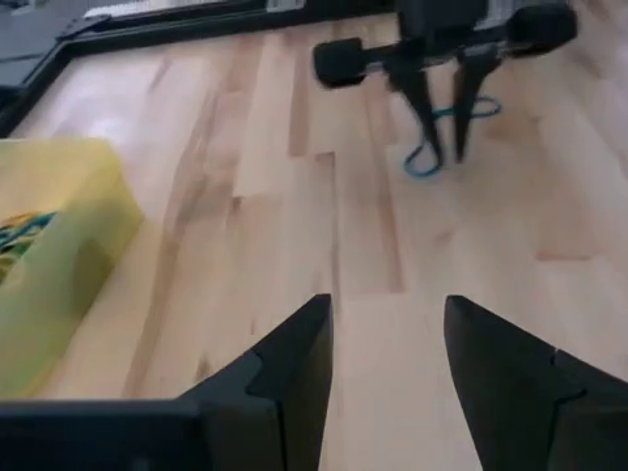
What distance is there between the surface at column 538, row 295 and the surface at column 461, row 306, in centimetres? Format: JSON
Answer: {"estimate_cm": 18.9}
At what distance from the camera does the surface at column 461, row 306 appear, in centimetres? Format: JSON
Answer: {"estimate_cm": 9.4}
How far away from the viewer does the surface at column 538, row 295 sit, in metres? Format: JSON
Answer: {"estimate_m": 0.250}
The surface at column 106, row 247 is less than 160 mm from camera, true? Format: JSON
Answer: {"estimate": false}
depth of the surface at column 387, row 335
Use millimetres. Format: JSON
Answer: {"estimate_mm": 252}
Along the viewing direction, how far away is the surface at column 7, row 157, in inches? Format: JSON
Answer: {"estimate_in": 14.1}
